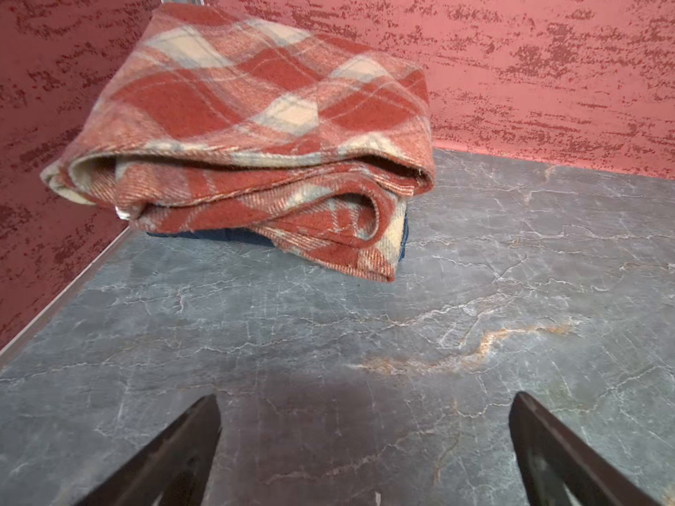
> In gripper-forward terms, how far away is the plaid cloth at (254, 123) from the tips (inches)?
5.1 in
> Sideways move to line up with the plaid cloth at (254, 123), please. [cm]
Left by 6.4 cm
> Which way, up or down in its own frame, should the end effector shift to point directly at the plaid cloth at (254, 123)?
Up
